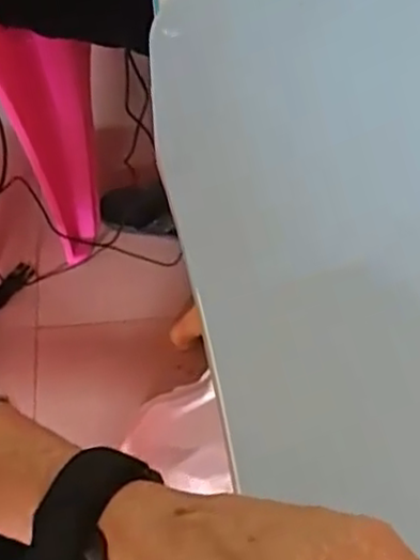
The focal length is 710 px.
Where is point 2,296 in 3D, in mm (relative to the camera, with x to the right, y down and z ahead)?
(-328, 22, 1132)

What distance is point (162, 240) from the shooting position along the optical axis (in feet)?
3.69

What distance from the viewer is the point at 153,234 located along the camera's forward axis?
113.7 cm

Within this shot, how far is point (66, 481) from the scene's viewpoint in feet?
0.92

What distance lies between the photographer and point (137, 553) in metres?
0.26

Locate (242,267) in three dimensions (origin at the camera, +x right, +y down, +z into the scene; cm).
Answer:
(1.7, -0.8, 38.1)

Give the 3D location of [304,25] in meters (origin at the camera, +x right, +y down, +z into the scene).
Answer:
(0.053, -0.145, 0.386)

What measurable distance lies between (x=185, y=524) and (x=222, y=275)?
0.15 metres

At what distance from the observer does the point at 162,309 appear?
3.618ft

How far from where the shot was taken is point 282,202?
38.7 centimetres

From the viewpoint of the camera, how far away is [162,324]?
1.09 metres

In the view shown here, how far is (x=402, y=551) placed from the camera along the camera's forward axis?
0.24 metres

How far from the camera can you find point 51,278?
1.12 m

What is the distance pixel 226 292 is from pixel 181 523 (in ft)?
0.47
